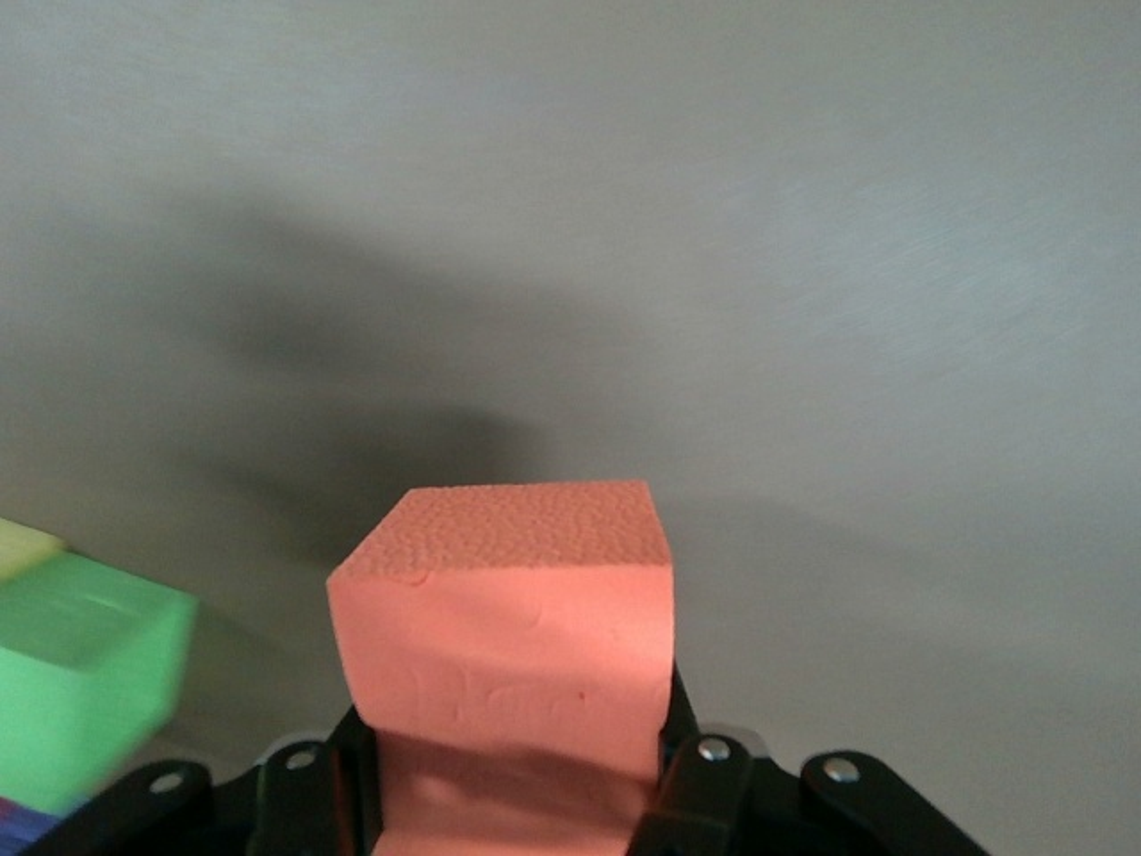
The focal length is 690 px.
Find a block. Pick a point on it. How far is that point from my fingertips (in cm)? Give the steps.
Where the fingertips would meet: at (529, 682), depth ≈ 16.4 cm
Block: at (505, 610), depth ≈ 11.8 cm
Ahead = object depth - fingertip depth = 11.8 - 16.4 = -4.6 cm
Right of the fingertips ≈ -0.1 cm
Down from the fingertips ≈ -2.9 cm
Straight-line distance = √(ahead² + right² + down²) = √((-4.6)² + (-0.1)² + (-2.9)²) = 5.4 cm
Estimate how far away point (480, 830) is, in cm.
12.9
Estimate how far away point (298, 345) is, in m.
0.257
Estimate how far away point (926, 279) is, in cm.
23.3
